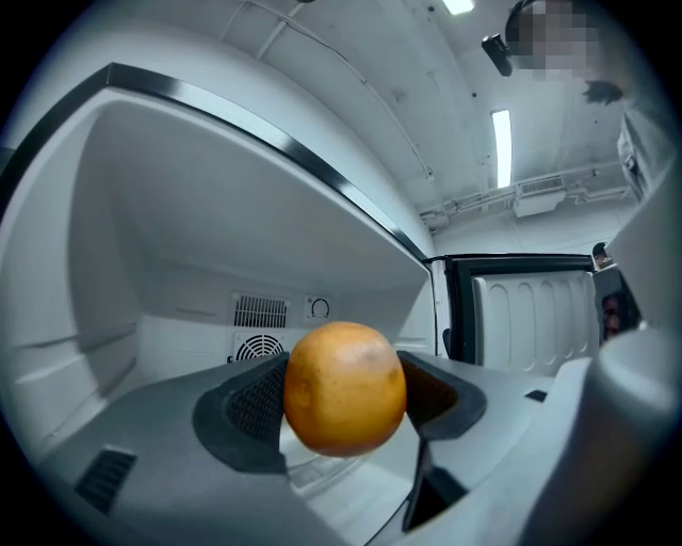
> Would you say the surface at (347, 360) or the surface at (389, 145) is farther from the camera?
the surface at (389, 145)
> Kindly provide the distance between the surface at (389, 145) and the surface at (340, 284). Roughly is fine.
approximately 2.16 metres
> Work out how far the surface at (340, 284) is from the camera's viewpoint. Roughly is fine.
approximately 0.29 metres
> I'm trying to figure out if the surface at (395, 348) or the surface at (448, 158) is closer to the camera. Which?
the surface at (395, 348)
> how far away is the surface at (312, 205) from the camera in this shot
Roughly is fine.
approximately 0.10 metres
